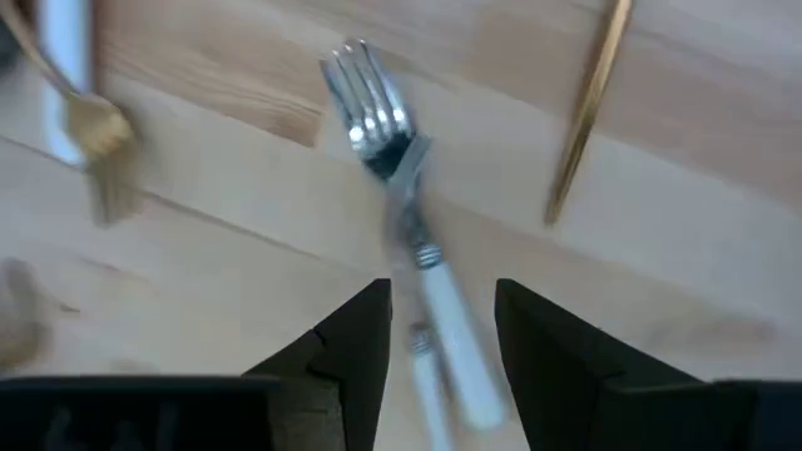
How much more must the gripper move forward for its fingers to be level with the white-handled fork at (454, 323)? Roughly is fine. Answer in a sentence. To be level with the white-handled fork at (454, 323), the gripper must still advance 0.05 m.
